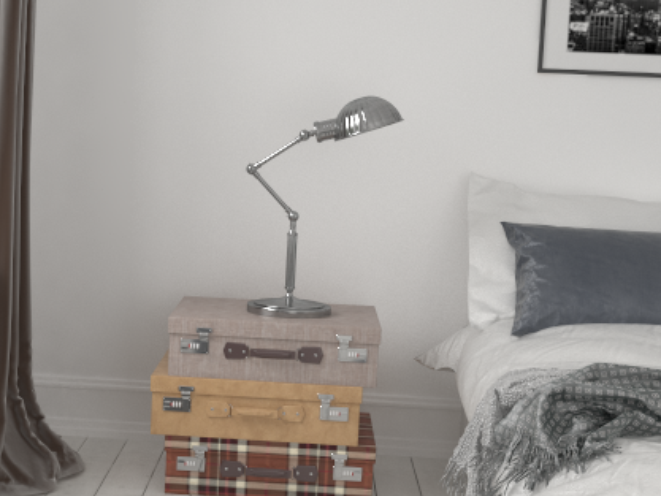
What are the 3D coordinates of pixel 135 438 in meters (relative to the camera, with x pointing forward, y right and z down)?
(5.00, -0.70, 0.68)

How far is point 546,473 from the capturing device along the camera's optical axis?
3.05 metres

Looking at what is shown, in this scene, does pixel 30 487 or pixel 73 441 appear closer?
pixel 30 487

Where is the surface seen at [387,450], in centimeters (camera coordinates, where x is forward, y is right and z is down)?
(501, 20, 72)

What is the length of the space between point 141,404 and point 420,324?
1.03 meters

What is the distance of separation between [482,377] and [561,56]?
138cm

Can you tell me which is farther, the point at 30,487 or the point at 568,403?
the point at 30,487

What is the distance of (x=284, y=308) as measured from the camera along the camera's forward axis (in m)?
4.39

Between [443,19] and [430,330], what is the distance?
3.56 ft

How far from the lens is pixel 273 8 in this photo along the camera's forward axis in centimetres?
489

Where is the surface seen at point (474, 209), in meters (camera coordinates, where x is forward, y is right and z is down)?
(4.76, 0.48, -0.13)

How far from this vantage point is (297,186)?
4947mm

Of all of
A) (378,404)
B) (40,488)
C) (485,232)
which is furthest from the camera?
(378,404)

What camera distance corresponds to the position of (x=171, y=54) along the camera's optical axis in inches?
193

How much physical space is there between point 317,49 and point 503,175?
2.55 ft

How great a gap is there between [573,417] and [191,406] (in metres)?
1.53

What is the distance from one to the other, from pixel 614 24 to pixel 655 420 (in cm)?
216

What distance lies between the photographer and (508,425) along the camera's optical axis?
10.9ft

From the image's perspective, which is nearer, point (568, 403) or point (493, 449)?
point (568, 403)

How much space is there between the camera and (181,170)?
194 inches

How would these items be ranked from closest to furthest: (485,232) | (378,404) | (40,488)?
(40,488) → (485,232) → (378,404)

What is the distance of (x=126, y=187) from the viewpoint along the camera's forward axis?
494 centimetres

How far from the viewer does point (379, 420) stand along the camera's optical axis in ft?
16.5
